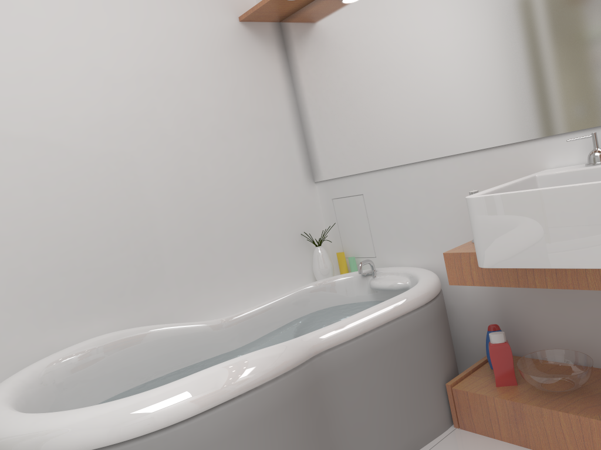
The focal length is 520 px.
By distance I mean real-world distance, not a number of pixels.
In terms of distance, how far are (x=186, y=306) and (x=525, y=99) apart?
1648mm

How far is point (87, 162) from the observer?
215 cm

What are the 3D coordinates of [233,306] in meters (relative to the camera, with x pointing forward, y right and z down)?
(2.53, -0.32, 0.40)

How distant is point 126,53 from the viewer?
228 cm

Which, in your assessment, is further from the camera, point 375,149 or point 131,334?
point 375,149

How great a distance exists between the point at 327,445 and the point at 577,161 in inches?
50.6

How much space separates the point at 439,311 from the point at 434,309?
4 cm

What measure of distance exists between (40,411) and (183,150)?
4.05 feet

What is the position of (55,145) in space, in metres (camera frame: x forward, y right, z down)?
(2.08, -0.98, -0.32)

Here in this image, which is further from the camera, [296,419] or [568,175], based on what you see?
[568,175]

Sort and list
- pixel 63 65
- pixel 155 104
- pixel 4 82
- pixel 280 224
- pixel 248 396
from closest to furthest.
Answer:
1. pixel 248 396
2. pixel 4 82
3. pixel 63 65
4. pixel 155 104
5. pixel 280 224

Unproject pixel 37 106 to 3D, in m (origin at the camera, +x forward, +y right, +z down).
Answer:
(2.04, -1.03, -0.46)

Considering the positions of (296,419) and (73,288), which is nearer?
(296,419)

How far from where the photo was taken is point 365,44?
2401mm

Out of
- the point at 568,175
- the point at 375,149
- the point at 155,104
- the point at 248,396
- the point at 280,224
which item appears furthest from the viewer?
the point at 280,224

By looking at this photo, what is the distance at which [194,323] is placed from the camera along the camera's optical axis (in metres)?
2.17

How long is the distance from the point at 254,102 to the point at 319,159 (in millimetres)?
460

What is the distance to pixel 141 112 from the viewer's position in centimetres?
230

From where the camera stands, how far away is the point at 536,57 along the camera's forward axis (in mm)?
1832

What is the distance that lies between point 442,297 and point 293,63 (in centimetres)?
148

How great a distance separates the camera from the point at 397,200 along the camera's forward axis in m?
2.48

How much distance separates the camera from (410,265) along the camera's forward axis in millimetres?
2507

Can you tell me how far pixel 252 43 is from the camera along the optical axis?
269 centimetres
